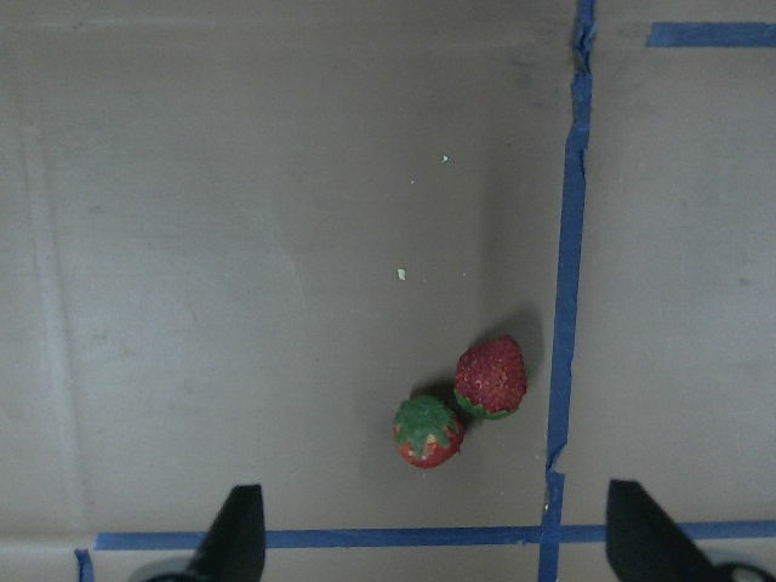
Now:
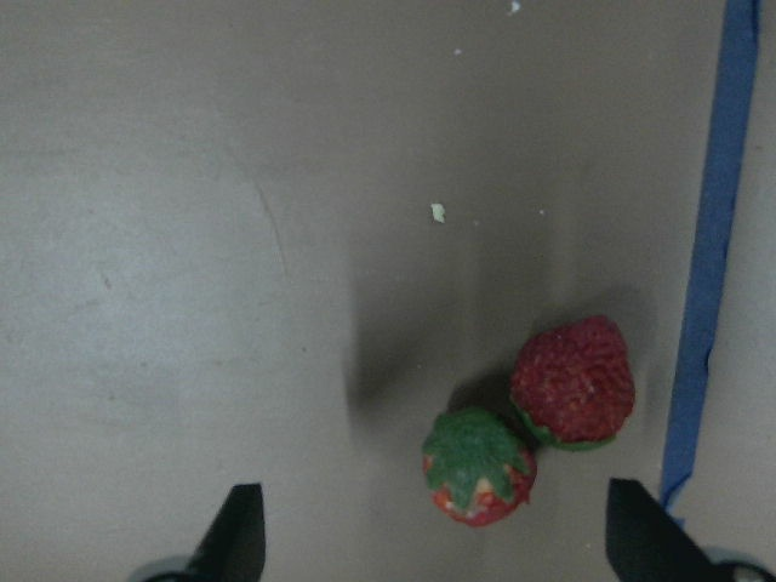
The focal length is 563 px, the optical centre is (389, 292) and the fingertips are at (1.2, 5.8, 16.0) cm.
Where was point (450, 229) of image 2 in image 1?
[409, 284]
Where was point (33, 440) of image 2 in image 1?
[134, 422]
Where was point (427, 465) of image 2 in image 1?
[396, 430]
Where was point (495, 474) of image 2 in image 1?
[438, 431]
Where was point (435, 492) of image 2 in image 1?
[402, 446]
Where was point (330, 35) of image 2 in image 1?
[339, 172]
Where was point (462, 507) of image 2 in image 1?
[418, 453]
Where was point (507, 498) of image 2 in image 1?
[445, 446]
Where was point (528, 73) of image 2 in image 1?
[453, 194]
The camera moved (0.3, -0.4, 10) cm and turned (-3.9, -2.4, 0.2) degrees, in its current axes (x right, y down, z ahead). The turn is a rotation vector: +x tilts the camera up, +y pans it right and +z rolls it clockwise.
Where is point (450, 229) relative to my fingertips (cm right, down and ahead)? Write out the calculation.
In image 1: (409, 284)
Lens distortion: small
Corrected for the turn = (409, 284) rotated by (3.9, 2.4, -0.2) degrees = (433, 245)
Disparity in x = 433 − 450 = -17 px
Pixels from centre = 433 − 389 = 44 px
Depth = (focal length × move right − pixels from centre × move ahead) / disparity = (563 × 0.3 − 44 × 10) / (-17) = (168.9 − 440) / (-17) = -271.1 / (-17) = 15.9 cm
Right of the camera = (x − centre x) × depth / focal length = (450 − 389) × 15.9 / 563 = 1.7 cm
Down from the camera = (y − centre y) × depth / focal length = (229 − 292) × 15.9 / 563 = -1.8 cm
From the fingertips = (right, down, depth) − fingertips = (1.7, -1.8, 15.9) − (1.2, 5.8, 16.0) = (0.5, -7.6, -0.1) cm
Is that point where the fingertips would close? no
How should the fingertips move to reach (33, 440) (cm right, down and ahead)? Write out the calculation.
In image 1: (134, 422)
Lens distortion: small
Corrected for the turn = (134, 422) rotated by (3.9, 2.4, -0.2) degrees = (165, 381)
Disparity in x = 165 − 33 = 132 px
Pixels from centre = 165 − 389 = -224 px
Depth = (focal length × move right − pixels from centre × move ahead) / disparity = (563 × 0.3 − (-224) × 10) / 132 = (168.9 − (-2240)) / 132 = 2408.9 / 132 = 18.2 cm
Right of the camera = (x − centre x) × depth / focal length = (33 − 389) × 18.2 / 563 = -11.5 cm
Down from the camera = (y − centre y) × depth / focal length = (440 − 292) × 18.2 / 563 = 4.8 cm
From the fingertips = (right, down, depth) − fingertips = (-11.5, 4.8, 18.2) − (1.2, 5.8, 16.0) = (-12.7, -1.0, 2.2) cm
Is that point where the fingertips would close? no
